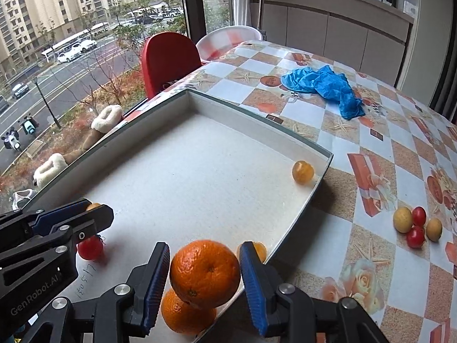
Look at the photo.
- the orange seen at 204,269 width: 35 mm
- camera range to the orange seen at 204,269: 96 mm
